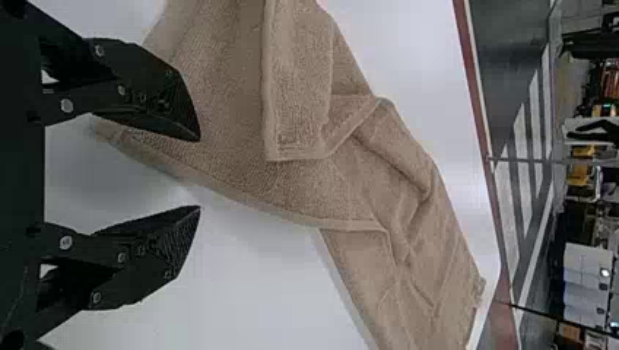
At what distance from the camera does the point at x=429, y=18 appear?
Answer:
The z-distance from the camera to the point at x=429, y=18 is 0.46 m.
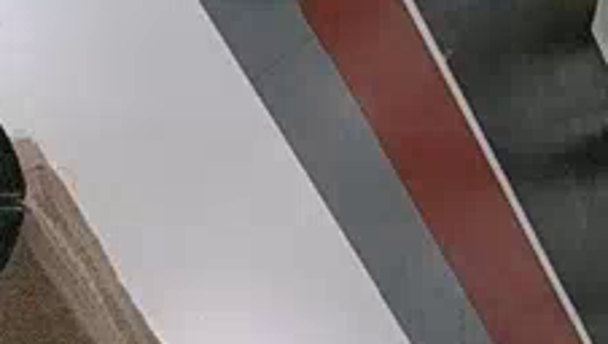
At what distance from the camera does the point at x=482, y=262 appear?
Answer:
The z-distance from the camera to the point at x=482, y=262 is 2.60 m.
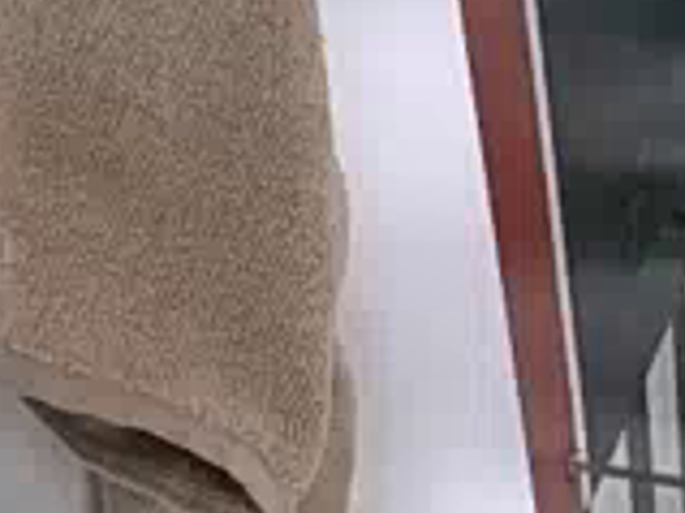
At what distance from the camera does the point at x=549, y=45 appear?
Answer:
The z-distance from the camera to the point at x=549, y=45 is 3.22 m.
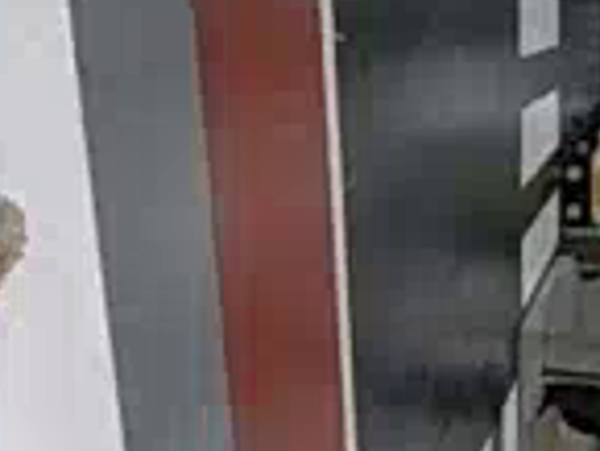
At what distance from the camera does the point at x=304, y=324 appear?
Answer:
The z-distance from the camera to the point at x=304, y=324 is 2.90 m.
